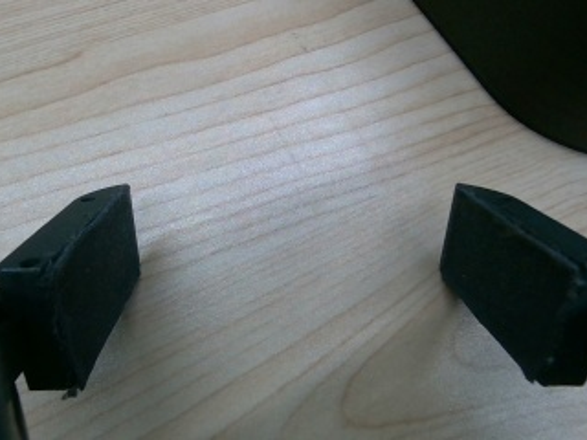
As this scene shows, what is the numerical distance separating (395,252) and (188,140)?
66 mm

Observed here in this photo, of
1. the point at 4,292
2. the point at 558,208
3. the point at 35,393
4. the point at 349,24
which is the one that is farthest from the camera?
the point at 349,24

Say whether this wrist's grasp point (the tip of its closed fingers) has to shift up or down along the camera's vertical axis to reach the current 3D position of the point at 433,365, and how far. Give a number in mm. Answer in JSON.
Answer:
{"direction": "down", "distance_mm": 32}

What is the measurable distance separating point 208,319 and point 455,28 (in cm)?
11.8

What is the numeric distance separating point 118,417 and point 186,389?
16 mm

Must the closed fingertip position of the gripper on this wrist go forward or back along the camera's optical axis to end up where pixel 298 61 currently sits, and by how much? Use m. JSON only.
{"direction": "forward", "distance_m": 0.019}

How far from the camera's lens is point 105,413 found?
0.09 metres

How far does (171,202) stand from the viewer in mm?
107

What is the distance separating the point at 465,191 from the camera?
84 mm

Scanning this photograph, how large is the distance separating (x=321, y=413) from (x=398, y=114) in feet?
0.29

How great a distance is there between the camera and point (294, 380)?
0.09 metres

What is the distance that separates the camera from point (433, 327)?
99mm

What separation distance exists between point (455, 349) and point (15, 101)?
143 millimetres

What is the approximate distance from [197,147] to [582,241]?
0.301 feet

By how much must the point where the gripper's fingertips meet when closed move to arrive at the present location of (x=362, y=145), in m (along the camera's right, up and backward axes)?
(0.018, 0.024, -0.007)

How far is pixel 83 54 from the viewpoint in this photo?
0.13 metres

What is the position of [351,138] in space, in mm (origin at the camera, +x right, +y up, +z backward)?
(17, 24, -120)

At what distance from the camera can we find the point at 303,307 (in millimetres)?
98

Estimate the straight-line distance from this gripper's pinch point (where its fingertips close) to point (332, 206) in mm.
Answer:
11

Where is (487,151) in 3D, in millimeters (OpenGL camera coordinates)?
(57, 20, -121)

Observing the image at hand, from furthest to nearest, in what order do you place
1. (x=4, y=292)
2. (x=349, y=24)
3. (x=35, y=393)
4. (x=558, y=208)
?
(x=349, y=24) > (x=558, y=208) > (x=35, y=393) > (x=4, y=292)

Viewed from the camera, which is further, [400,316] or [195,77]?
[195,77]

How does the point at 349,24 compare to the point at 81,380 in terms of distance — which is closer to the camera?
the point at 81,380

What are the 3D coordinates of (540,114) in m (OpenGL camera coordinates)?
(0.071, 0.031, -0.120)

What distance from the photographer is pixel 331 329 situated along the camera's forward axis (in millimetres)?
96

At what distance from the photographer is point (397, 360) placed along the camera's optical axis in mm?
95
